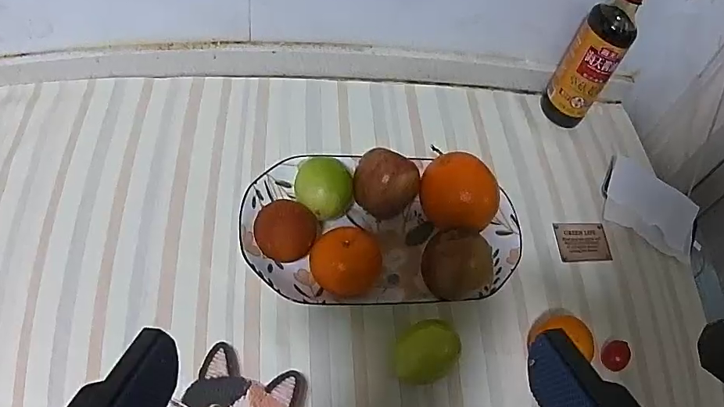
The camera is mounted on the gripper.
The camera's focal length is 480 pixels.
**Drag the patterned oval bowl seen at [510, 262] horizontally toward the nearest side edge of the frame. Which of its sides is at the back, left or right?**
Left.

**From this camera angle, which side of the loose green apple should you avoid searching to find the small red fruit seen at [615, 353]: left or right?**
Left.

**If you push the patterned oval bowl seen at [510, 262] toward the centre of the photo, on which side of it are you, right or left?**
Right.

**Counting objects from the left edge of the photo, would the small red fruit seen at [615, 353] be counted before the loose green apple?**
No.

